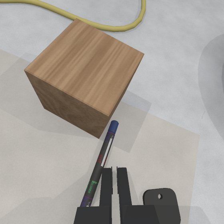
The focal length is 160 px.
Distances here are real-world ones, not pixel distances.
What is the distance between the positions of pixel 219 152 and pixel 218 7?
0.826 ft

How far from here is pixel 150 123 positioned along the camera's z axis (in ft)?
0.51

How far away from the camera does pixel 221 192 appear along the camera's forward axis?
0.14m

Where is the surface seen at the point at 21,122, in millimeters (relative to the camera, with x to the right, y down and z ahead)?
(-78, 9, 135)

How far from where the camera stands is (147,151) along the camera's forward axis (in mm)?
144

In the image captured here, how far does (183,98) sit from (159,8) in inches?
5.89

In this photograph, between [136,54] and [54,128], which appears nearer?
[136,54]

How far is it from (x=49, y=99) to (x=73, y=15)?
0.421ft

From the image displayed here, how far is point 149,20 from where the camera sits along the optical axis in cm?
21.9

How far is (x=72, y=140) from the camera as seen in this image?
0.14 metres

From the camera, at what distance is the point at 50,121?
140 mm

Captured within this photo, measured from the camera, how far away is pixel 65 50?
10.2cm

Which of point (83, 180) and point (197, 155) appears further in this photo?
point (197, 155)

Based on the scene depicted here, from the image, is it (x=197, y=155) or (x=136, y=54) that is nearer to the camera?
(x=136, y=54)

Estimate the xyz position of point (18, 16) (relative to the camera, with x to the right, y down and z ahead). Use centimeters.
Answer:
(-10.7, -10.9, 18.1)

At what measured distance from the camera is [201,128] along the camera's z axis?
0.17m

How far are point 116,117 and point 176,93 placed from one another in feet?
0.26
